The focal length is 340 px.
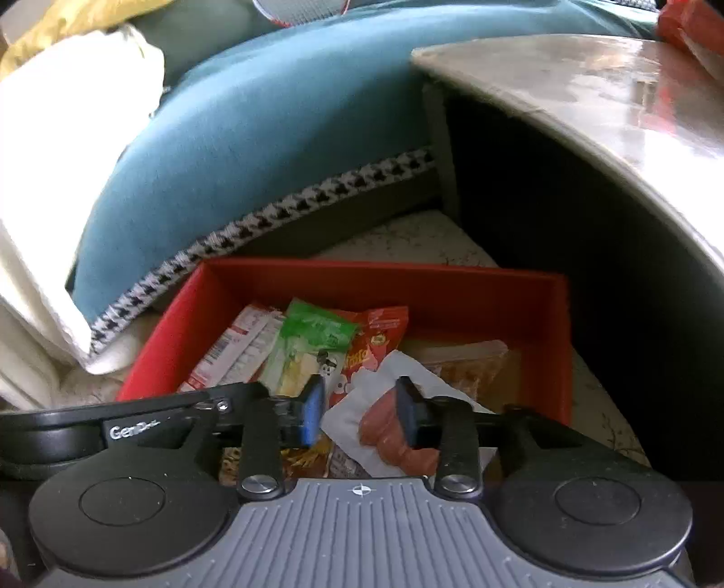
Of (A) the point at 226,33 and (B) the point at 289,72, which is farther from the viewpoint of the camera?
(A) the point at 226,33

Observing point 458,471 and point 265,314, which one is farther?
point 265,314

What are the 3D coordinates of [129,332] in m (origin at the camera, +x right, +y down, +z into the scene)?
(-0.256, 0.030, 0.306)

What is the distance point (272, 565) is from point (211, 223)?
0.849 ft

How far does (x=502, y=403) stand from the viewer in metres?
0.190

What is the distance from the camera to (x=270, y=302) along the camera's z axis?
0.901 ft

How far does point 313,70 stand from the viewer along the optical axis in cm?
22.3

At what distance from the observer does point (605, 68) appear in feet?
0.458

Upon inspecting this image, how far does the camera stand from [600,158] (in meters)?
0.093

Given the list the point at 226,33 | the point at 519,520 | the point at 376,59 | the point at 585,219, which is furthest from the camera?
the point at 226,33

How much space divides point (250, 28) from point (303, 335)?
0.672 metres

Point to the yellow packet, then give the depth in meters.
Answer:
(308, 457), 0.181 meters

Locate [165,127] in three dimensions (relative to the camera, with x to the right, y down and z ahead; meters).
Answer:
(-0.194, -0.174, 0.257)

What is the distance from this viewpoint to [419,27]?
0.766 ft

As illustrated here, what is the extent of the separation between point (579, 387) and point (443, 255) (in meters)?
0.167

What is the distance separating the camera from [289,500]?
0.172ft

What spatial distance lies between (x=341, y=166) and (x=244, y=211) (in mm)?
86

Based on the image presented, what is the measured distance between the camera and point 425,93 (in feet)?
0.756
